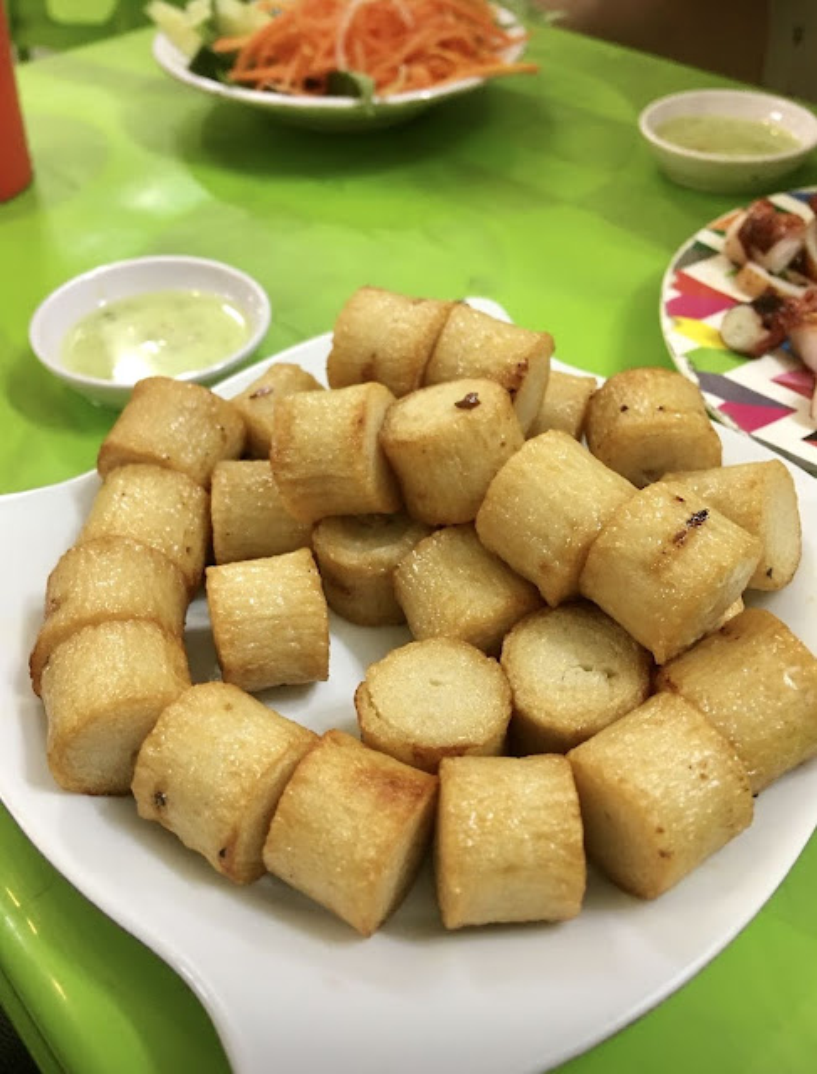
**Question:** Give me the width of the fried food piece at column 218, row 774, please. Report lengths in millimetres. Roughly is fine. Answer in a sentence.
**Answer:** My estimate is 36 millimeters.

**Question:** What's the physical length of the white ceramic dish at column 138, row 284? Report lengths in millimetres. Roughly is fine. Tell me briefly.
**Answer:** Roughly 82 millimeters at its longest.

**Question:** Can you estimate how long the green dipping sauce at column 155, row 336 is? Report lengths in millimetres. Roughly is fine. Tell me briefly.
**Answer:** Looks like 64 millimeters.

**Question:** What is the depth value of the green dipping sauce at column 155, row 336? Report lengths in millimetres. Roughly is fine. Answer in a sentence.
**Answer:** It's roughly 526 millimeters from the lens.

